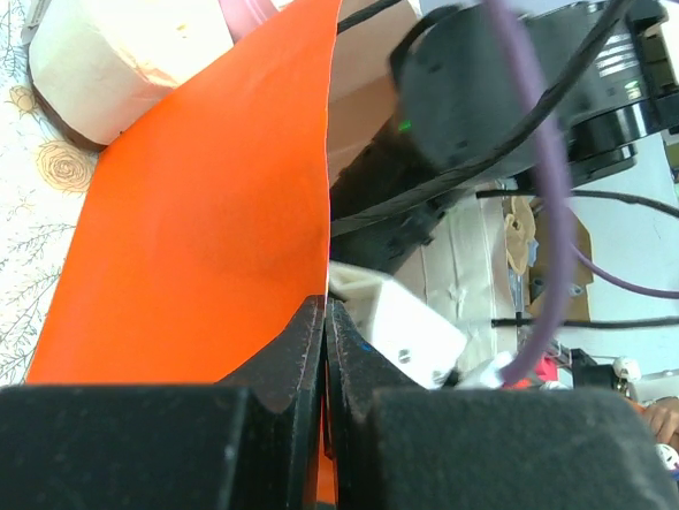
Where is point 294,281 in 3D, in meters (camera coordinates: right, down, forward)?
(-0.016, 0.009, 0.158)

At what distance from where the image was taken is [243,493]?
1.33 inches

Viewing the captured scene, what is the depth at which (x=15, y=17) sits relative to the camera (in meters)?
0.333

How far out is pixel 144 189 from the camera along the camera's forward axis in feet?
0.883

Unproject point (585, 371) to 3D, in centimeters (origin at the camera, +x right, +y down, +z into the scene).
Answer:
(54.2, 25.6, 100.0)

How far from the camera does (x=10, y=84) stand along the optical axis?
32.1cm

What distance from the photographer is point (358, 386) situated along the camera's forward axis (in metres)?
0.076

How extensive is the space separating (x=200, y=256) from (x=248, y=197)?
38 mm

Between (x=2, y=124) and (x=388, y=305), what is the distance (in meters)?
0.317

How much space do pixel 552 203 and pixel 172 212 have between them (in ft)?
0.588

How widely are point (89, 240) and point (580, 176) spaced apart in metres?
0.308

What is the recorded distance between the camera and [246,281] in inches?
6.94

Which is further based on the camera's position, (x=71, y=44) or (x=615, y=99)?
(x=71, y=44)

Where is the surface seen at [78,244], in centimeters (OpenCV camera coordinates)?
(-18.8, -0.7, 31.9)

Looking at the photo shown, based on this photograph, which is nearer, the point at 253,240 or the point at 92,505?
the point at 92,505

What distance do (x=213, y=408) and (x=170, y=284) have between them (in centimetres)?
19.8

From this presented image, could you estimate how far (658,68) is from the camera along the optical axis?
0.220 meters

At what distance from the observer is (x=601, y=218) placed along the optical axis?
2373mm

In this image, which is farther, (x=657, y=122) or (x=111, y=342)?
(x=111, y=342)

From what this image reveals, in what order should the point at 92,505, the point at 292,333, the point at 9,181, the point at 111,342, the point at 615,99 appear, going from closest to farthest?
the point at 92,505, the point at 292,333, the point at 615,99, the point at 111,342, the point at 9,181

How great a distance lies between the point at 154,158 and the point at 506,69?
0.676 feet

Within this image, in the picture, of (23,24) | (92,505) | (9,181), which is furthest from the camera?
(23,24)

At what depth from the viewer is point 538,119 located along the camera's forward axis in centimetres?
14.5
